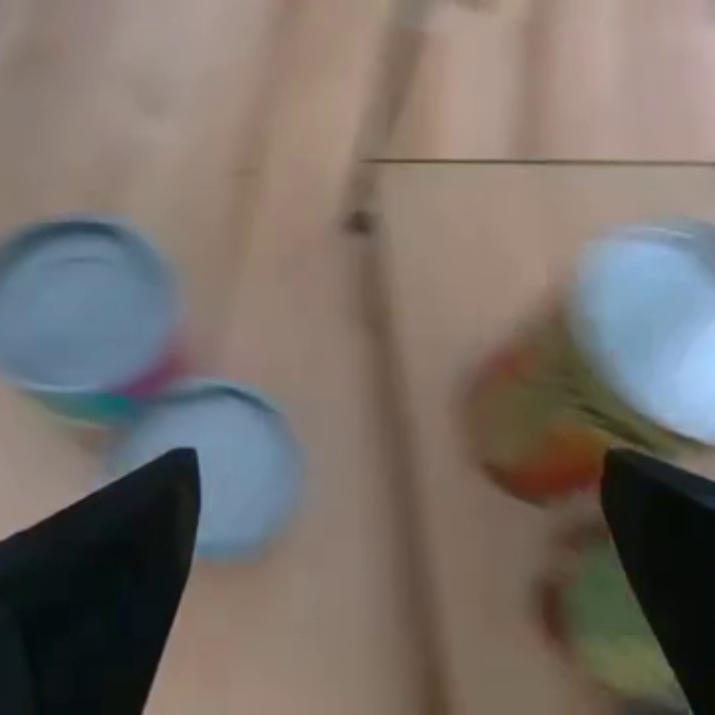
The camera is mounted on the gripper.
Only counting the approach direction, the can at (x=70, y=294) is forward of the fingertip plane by 11.2 cm.
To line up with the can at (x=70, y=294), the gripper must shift left.
